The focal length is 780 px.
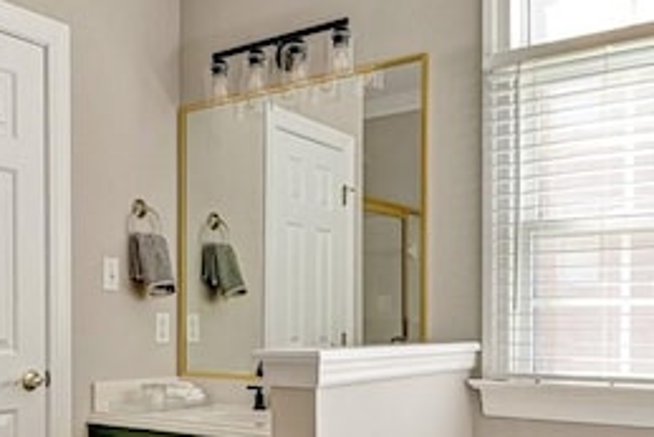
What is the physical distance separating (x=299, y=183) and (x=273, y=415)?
1.27 meters

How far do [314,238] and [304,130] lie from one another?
40 centimetres

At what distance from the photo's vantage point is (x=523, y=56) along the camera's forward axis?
8.02 feet

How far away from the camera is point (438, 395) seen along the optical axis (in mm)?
2200

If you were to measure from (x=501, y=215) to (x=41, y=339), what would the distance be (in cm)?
153

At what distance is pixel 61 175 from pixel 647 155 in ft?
5.92

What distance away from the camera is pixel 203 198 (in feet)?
10.2

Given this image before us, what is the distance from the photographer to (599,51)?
2346 mm

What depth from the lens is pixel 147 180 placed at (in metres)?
3.03

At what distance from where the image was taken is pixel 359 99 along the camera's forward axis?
2.77 metres

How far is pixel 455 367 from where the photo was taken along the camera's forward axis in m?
2.29

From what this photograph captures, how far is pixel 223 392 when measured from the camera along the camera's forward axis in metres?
2.94

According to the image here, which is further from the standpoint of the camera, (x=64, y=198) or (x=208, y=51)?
(x=208, y=51)

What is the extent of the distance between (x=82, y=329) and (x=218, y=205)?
73 cm

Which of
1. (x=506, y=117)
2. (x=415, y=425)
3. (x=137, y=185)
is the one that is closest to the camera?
(x=415, y=425)

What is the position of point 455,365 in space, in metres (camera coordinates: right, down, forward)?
(0.37, 0.43, 2.29)

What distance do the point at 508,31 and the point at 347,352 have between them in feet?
4.02

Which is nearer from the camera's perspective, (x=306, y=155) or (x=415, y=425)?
(x=415, y=425)

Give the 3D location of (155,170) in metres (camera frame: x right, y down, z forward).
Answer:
(-0.68, -0.18, 3.07)

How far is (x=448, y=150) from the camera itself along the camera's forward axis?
2570mm

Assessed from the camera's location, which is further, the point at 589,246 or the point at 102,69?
the point at 102,69

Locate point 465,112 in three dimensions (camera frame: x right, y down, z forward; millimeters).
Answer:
(418, -313, 2551)

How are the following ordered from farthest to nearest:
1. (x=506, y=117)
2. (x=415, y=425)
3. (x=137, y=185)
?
(x=137, y=185)
(x=506, y=117)
(x=415, y=425)
